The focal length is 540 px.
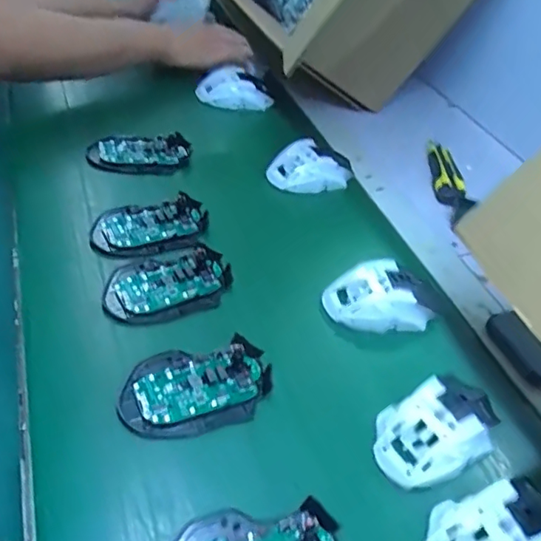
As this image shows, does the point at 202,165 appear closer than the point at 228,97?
Yes

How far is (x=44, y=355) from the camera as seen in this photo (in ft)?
1.450

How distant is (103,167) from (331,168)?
0.894 feet

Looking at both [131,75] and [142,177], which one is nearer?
[142,177]

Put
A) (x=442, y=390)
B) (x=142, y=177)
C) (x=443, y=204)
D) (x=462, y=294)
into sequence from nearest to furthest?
(x=442, y=390), (x=462, y=294), (x=142, y=177), (x=443, y=204)

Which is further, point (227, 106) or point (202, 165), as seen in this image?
point (227, 106)

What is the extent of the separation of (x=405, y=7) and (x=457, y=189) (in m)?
0.269

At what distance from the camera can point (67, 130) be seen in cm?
69.0

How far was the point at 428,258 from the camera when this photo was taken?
1.980 ft

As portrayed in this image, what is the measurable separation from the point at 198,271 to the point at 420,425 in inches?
9.37

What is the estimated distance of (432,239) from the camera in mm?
633

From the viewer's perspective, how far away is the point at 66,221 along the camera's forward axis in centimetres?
55.6

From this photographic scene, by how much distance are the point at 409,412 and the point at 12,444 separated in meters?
0.286

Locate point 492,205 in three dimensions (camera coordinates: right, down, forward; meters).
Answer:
(0.185, -0.054, 0.452)

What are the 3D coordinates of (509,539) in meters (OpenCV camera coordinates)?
(0.154, 0.173, 0.348)

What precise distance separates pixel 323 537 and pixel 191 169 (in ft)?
1.459

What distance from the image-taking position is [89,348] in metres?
0.443

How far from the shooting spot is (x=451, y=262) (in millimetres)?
608

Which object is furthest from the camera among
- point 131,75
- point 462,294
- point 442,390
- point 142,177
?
point 131,75

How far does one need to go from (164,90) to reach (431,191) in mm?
427

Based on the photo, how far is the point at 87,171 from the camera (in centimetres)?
61.2

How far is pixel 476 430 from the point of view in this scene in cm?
40.8

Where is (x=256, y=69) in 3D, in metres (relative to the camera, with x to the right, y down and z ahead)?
(-0.023, -0.335, 0.904)
